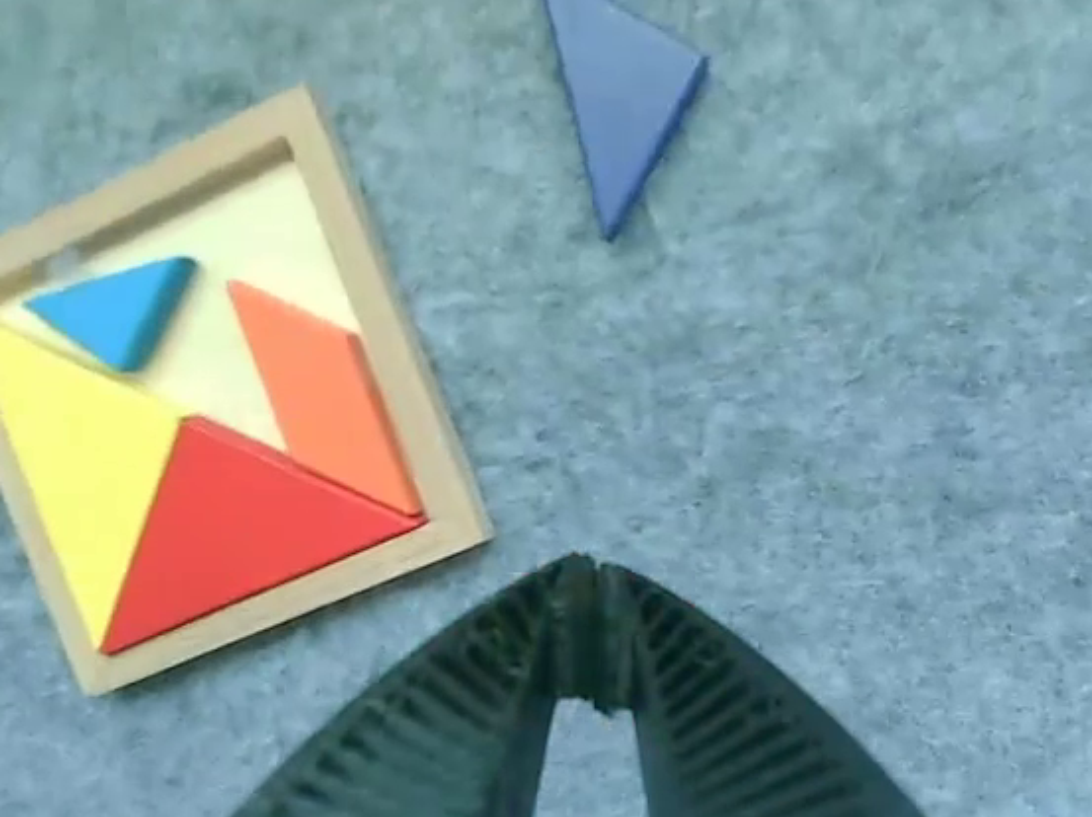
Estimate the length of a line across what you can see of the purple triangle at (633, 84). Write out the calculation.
Real size ≈ 3.3 cm
Opposite edges: (569, 101), (705, 66)
Size in pixels = √((705 − 569)² + (101 − 66)²) = 140 px
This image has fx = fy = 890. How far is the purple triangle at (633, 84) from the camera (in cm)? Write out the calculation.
Depth = focal length × real size ÷ size in pixels = 890 × 3.3 ÷ 140 = 21.0 cm
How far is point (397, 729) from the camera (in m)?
0.091
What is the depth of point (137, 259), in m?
0.235
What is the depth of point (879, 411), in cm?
21.5
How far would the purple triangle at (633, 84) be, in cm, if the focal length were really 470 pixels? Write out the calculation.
Depth = focal length × real size ÷ size in pixels = 470 × 3.3 ÷ 140 = 11.1 cm
